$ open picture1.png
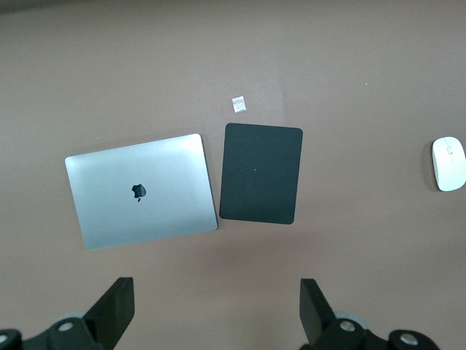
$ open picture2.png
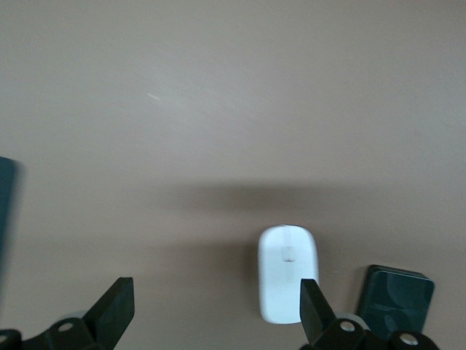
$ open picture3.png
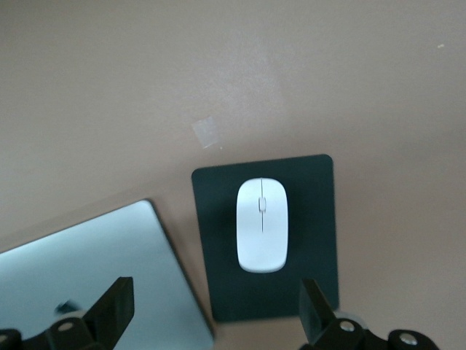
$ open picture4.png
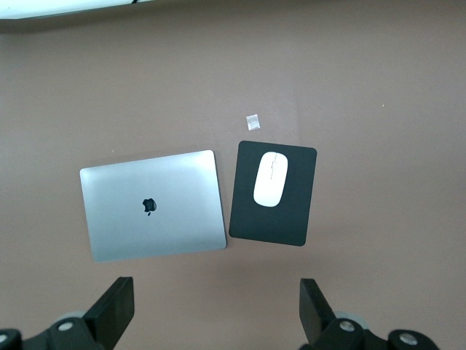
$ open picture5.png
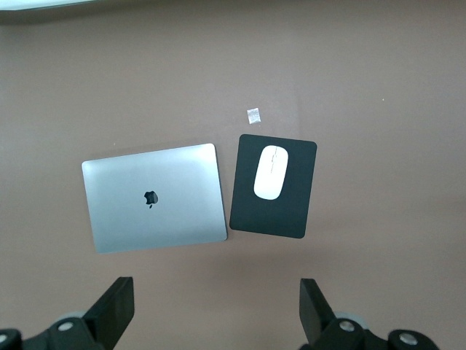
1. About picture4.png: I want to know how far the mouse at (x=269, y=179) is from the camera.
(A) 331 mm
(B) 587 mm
B
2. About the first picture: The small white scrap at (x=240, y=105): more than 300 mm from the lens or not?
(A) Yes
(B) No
A
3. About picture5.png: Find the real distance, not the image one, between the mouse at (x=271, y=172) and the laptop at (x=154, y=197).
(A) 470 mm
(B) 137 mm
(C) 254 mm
C
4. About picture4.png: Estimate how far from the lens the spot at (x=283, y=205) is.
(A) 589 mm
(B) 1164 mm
A
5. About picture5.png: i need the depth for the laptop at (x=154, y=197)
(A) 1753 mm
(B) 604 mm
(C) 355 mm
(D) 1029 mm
B
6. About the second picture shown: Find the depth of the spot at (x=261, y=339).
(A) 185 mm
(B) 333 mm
B
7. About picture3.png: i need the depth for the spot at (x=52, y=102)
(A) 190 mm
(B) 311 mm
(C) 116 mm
B
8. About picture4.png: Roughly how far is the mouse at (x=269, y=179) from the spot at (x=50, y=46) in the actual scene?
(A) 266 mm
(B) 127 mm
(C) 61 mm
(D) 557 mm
D
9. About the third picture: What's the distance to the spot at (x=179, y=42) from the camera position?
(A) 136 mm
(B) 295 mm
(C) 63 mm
B
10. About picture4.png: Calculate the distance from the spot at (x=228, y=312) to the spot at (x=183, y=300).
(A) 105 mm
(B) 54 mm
A
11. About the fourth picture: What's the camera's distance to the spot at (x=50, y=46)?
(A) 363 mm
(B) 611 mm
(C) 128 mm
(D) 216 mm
B
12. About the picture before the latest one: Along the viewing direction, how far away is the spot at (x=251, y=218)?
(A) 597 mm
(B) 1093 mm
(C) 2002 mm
A
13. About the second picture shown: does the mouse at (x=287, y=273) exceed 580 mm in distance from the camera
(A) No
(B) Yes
A
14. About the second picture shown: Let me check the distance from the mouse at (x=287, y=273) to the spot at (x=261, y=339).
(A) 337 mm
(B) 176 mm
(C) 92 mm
C
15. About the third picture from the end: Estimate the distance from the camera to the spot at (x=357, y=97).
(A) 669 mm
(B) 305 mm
B
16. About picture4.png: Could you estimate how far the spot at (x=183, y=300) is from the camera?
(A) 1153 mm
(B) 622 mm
B
